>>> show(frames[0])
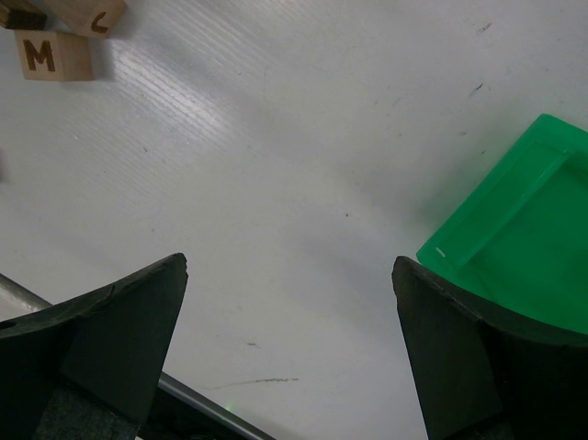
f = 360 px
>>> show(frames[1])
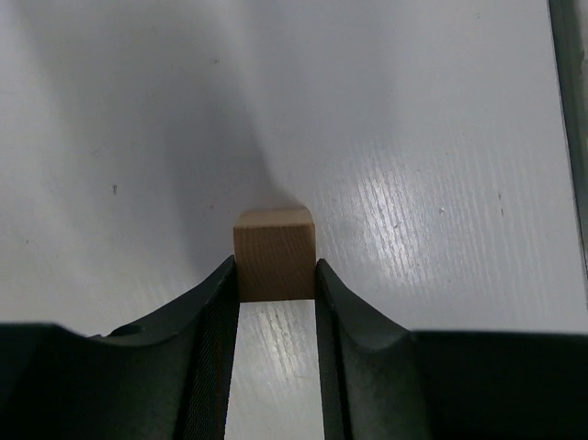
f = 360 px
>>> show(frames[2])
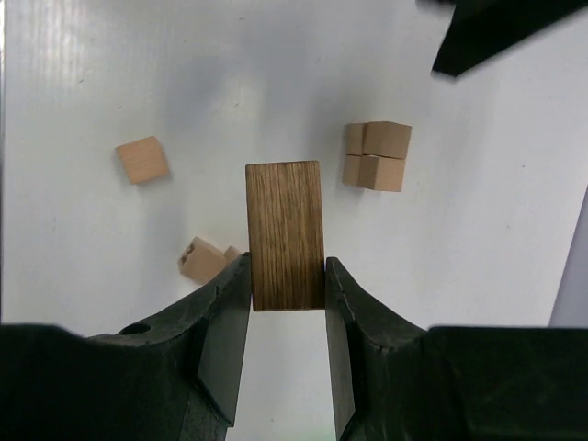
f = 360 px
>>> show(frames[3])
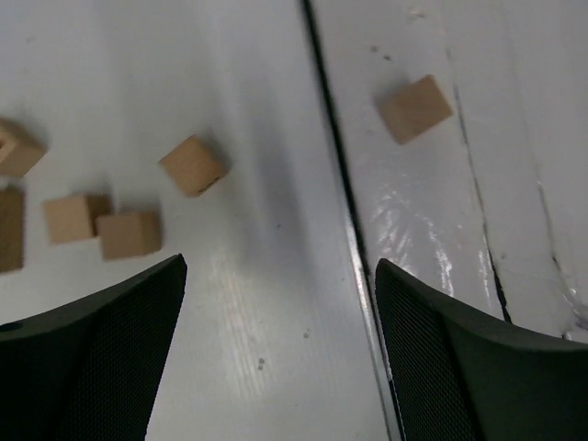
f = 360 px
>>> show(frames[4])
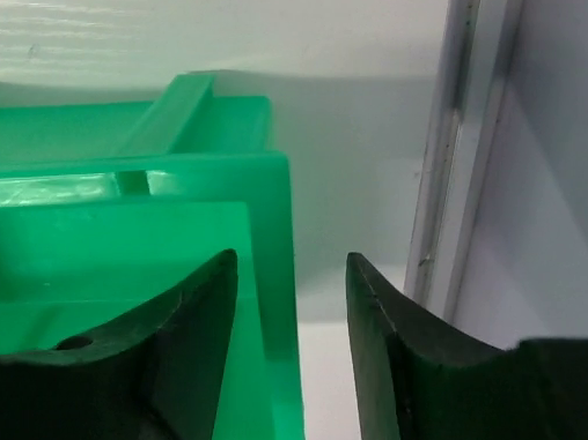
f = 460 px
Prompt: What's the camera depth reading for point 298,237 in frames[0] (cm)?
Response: 29.1 centimeters

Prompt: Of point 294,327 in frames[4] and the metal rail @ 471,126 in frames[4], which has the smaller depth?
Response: Point 294,327 in frames[4]

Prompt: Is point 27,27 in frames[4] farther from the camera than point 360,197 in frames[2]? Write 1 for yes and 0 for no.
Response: 0

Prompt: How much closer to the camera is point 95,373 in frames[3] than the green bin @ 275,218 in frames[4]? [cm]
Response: 2.3 centimeters

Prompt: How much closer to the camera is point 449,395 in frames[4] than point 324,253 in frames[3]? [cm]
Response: 22.2 centimeters

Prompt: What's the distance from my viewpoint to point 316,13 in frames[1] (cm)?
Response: 14.2 centimeters

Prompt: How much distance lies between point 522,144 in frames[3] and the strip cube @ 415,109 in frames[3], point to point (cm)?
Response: 11.0 centimeters

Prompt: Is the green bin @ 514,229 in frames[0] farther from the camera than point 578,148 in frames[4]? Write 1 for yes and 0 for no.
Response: 1

